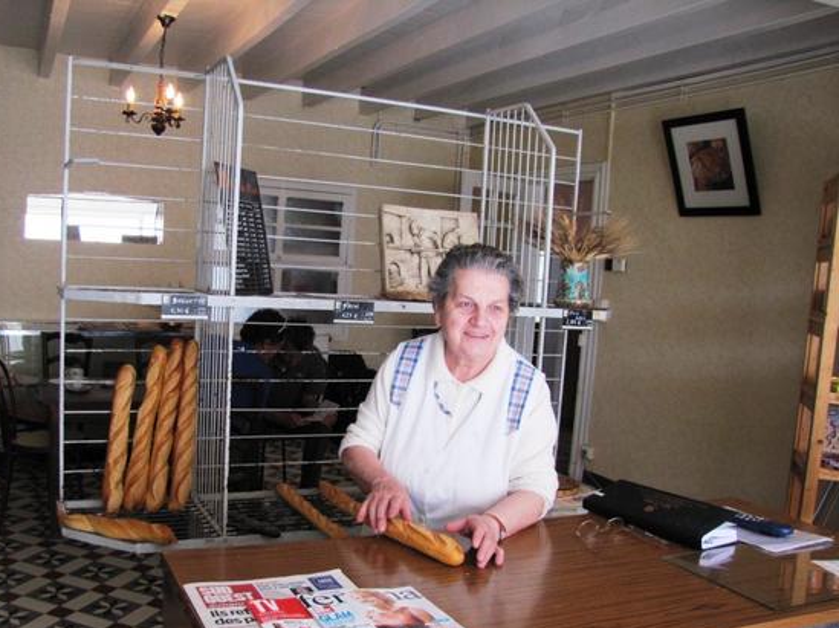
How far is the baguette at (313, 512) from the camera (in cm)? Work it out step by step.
Edge pixels: (276, 484), (341, 537)
Actual size ~ 24.5 cm
Apparent size = sqrt((341 - 276)**2 + (537 - 484)**2) = 84 px
Focal length ~ 810 px
Depth = focal length * actual size / apparent size = 810 * 24.5 / 84 = 236.2 cm
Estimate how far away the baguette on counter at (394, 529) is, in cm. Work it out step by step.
Edge pixels: (319, 490), (465, 557)
Actual size ~ 30.3 cm
Apparent size = sqrt((465 - 319)**2 + (557 - 490)**2) = 161 px
Depth = focal length * actual size / apparent size = 810 * 30.3 / 161 = 152.4 cm
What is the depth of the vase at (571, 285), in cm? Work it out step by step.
Edge pixels: (573, 263), (573, 308)
Actual size ~ 16.4 cm
Apparent size = 308 - 263 = 45 px
Depth = focal length * actual size / apparent size = 810 * 16.4 / 45 = 295.2 cm
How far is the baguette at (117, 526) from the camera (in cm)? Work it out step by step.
Edge pixels: (60, 520), (176, 536)
Actual size ~ 31.4 cm
Apparent size = sqrt((176 - 60)**2 + (536 - 520)**2) = 117 px
Depth = focal length * actual size / apparent size = 810 * 31.4 / 117 = 217.4 cm
